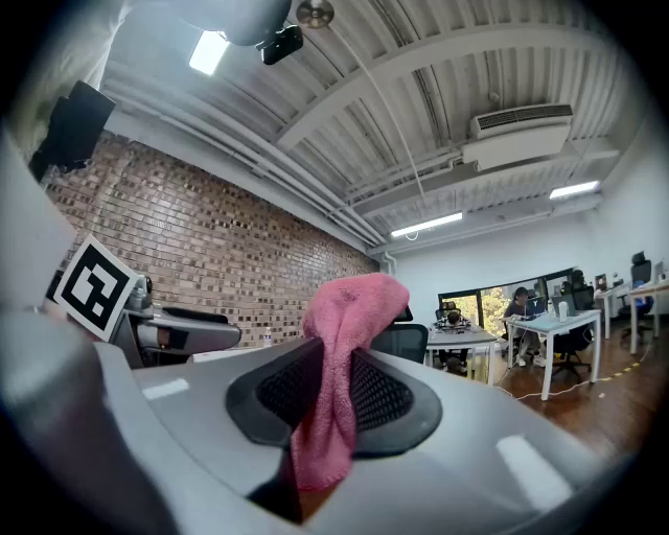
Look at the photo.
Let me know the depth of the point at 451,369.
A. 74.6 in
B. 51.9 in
A. 74.6 in
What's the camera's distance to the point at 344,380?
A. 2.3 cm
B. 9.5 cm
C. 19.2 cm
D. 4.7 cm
B. 9.5 cm
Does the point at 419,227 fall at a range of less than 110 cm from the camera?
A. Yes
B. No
B. No
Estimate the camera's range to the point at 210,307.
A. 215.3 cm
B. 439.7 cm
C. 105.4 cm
C. 105.4 cm
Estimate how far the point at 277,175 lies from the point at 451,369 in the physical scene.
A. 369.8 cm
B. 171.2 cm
A. 369.8 cm
